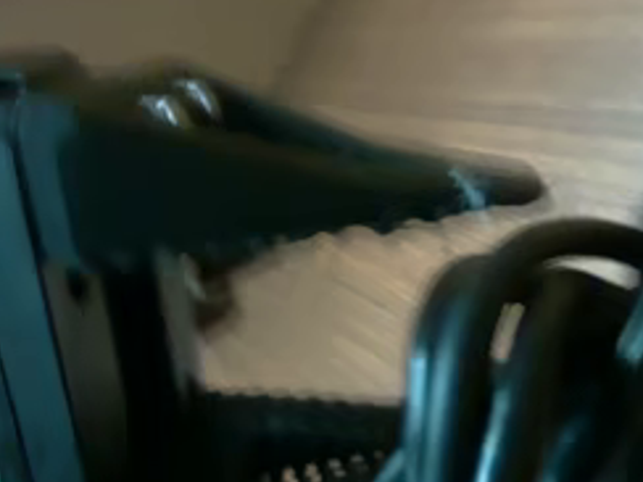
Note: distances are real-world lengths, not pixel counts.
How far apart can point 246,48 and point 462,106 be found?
31.9 centimetres

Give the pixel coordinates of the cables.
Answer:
(499, 459)

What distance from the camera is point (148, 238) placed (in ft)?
0.417

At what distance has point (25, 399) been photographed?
0.133 metres

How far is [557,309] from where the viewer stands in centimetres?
8.9

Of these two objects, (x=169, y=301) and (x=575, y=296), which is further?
(x=169, y=301)

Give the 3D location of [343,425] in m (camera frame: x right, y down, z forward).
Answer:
(0.005, 0.039, 0.177)

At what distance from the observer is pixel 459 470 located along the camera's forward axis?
82mm

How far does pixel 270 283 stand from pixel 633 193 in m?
0.343

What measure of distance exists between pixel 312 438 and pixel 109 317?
0.154 feet

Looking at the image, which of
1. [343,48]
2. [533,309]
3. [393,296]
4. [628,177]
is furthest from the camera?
[343,48]

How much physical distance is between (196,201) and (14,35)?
675 mm

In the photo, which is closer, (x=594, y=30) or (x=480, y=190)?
(x=480, y=190)

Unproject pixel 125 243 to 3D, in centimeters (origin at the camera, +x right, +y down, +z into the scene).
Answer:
(-2.7, 0.1, 12.7)

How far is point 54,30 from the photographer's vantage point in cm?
75.4

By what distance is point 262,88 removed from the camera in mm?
824

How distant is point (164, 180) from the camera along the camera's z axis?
0.126 meters

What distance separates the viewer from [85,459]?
13.9 cm
